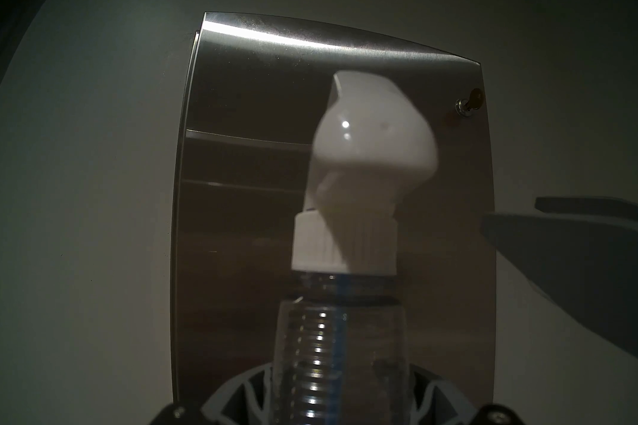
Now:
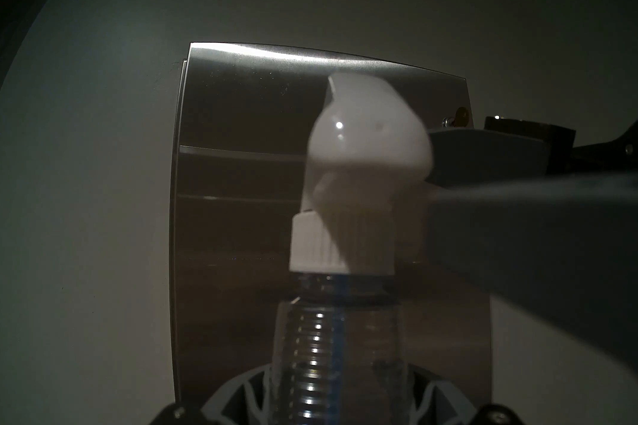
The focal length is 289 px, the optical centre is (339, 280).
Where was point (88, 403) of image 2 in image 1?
[84, 392]
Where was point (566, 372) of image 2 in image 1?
[566, 371]
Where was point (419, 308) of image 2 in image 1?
[425, 303]
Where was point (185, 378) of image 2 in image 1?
[186, 369]
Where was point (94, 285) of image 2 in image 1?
[92, 271]
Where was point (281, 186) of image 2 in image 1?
[289, 174]
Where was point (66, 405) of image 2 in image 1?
[61, 395]
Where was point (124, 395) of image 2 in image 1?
[121, 385]
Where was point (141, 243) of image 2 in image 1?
[142, 229]
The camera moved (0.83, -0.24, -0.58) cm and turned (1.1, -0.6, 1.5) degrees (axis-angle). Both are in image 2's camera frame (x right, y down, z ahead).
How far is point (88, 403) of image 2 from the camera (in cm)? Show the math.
Match in image 1: (84, 392)
Lens distortion: too large to triangulate
Depth ≈ 24.5 cm
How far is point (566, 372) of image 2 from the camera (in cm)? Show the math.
Match in image 1: (566, 371)
Lens distortion: too large to triangulate
Depth ≈ 39.9 cm
